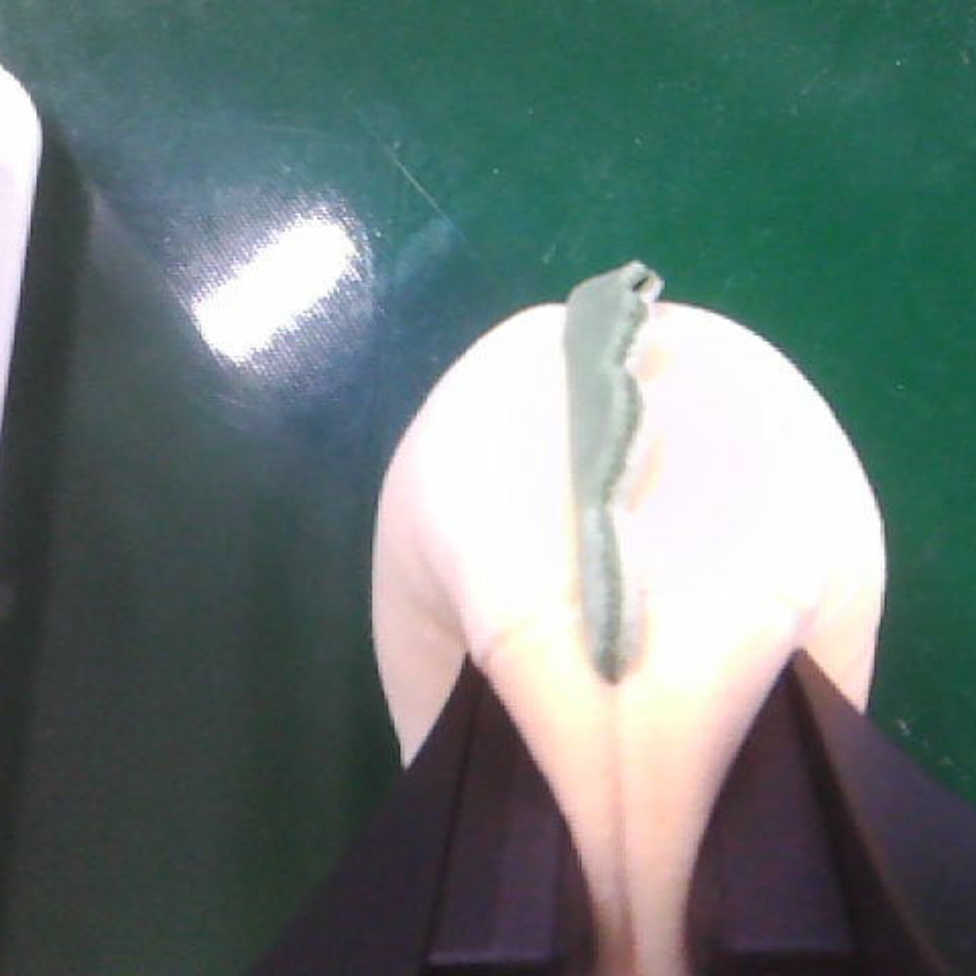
[request] Whats the length of the bright glare
I need it in millimetres. A rough figure will do. Reply in plain English.
[reply] It's about 34 mm long.
